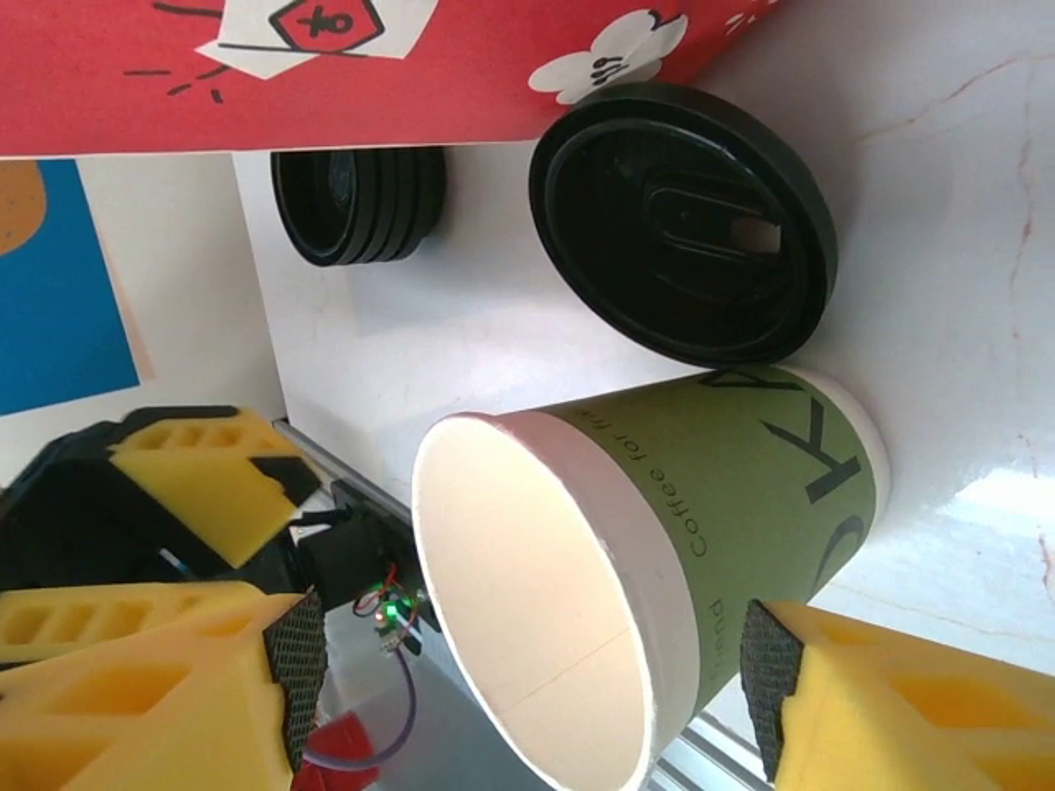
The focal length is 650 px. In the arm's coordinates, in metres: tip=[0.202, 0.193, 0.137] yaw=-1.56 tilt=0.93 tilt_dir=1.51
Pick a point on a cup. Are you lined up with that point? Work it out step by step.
Cup: at (660, 546)
Going straight down, the gripper lands at: (648, 565)
Offset right in the image: about -0.005 m
Offset up in the image: about -0.003 m
Image right, in the arm's axes = (cos(yaw), sin(yaw)) = (cos(-1.56), sin(-1.56)) = (0.011, -1.000)
Image up, in the arm's axes = (-sin(yaw), cos(yaw)) = (1.000, 0.011)
Move = offset right * image right + offset up * image up = -0.005 * (0.011, -1.000) + (-0.003) * (1.000, 0.011) = (-0.003, 0.005) m
Target = tip + move = (0.202, 0.193) + (-0.003, 0.005) = (0.199, 0.198) m
Distance to move = sqrt((-0.003)^2 + 0.005^2) = 0.006 m
Lined up (within 0.02 m)? 0.006 < 0.02, so yes
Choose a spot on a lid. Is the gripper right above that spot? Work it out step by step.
Lid: at (679, 219)
Going straight down, the gripper lands at: (648, 565)
Offset right in the image: about -0.073 m, ignoring height (the point only appears right of the landing spot because of the viewpoint)
Offset up in the image: about 0.039 m
Image right, in the arm's axes = (cos(yaw), sin(yaw)) = (cos(-1.56), sin(-1.56)) = (0.011, -1.000)
Image up, in the arm's axes = (-sin(yaw), cos(yaw)) = (1.000, 0.011)
Move = offset right * image right + offset up * image up = -0.073 * (0.011, -1.000) + 0.039 * (1.000, 0.011) = (0.038, 0.073) m
Target = tip + move = (0.202, 0.193) + (0.038, 0.073) = (0.240, 0.266) m
Distance to move = sqrt(0.038^2 + 0.073^2) = 0.082 m
Lined up (within 0.02 m)? 0.082 >= 0.02, so no
